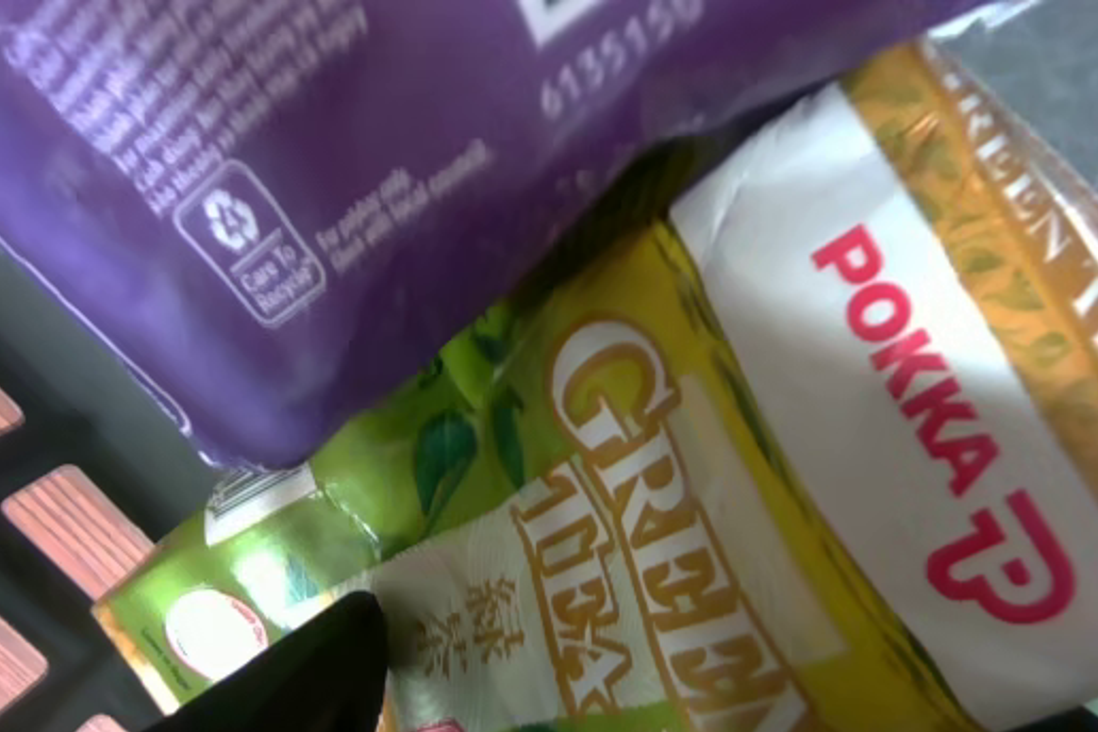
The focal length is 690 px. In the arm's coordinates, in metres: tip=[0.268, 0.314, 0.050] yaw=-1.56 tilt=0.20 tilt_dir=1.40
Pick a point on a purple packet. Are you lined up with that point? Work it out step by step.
Purple packet: pixel (273, 173)
Spot straight below the gripper: (618, 629)
Gap right in the picture ≈ -0.023 m
Gap up in the picture ≈ 0.062 m
Picture right, in the arm's axes = (cos(yaw), sin(yaw)) = (cos(-1.56), sin(-1.56)) = (0.011, -1.000)
Picture up, in the arm's axes = (-sin(yaw), cos(yaw)) = (1.000, 0.011)
Move = gap right × picture right + gap up × picture up = -0.023 × (0.011, -1.000) + 0.062 × (1.000, 0.011) = (0.062, 0.024) m
Target = tip + move = (0.268, 0.314) + (0.062, 0.024) = (0.330, 0.338) m
Length of the move = √(0.062² + 0.024²) = 0.066 m
Lined up (within 0.02 m)? 0.066 ≥ 0.02, so no
